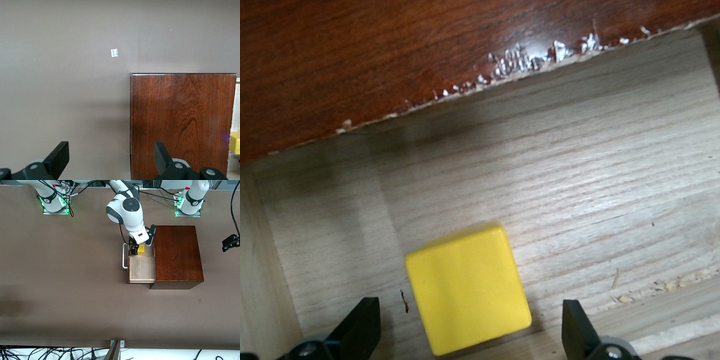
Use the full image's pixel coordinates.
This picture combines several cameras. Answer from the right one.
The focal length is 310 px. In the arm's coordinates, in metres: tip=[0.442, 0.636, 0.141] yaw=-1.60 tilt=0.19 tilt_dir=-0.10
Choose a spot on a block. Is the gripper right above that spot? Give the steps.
Block: pixel (468, 289)
Going straight down, the gripper lands at: (473, 307)
Gap right in the image ~ -0.001 m
Gap up in the image ~ 0.014 m
Image right, in the arm's axes = (cos(yaw), sin(yaw)) = (cos(-1.60), sin(-1.60)) = (-0.029, -1.000)
Image up, in the arm's axes = (-sin(yaw), cos(yaw)) = (1.000, -0.029)
Move = gap right * image right + gap up * image up = -0.001 * (-0.029, -1.000) + 0.014 * (1.000, -0.029) = (0.014, 0.001) m
New position = tip + move = (0.442, 0.636) + (0.014, 0.001) = (0.456, 0.637) m
Length of the move = sqrt(0.014**2 + 0.001**2) = 0.014 m
Lined up (within 0.02 m)? 0.014 < 0.02, so yes
